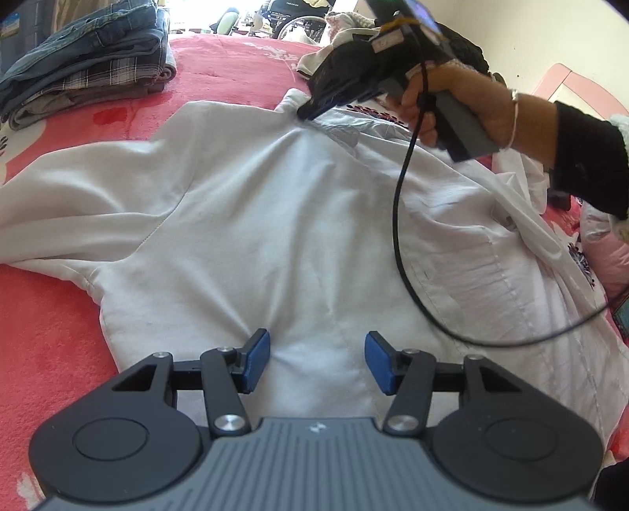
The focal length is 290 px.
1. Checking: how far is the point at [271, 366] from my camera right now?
15.3 cm
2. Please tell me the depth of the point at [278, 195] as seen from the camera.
22.3 cm
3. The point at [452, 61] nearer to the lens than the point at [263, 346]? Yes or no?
no
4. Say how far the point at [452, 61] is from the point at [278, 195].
20.1 cm
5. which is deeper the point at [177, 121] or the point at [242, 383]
the point at [177, 121]
